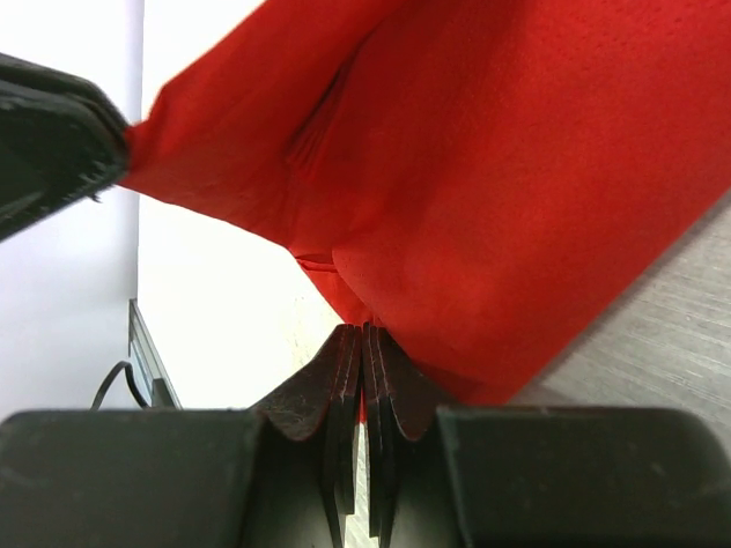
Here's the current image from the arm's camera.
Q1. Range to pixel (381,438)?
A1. approx. 8.1 cm

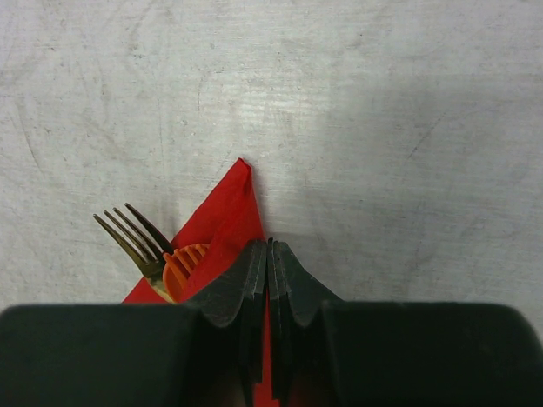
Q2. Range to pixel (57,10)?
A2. approx. 15.7 cm

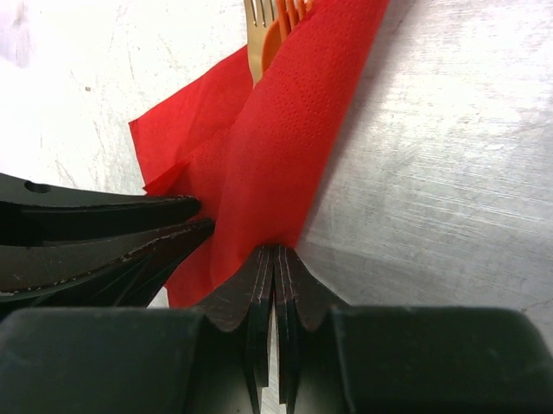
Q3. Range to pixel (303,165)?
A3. approx. 13.5 cm

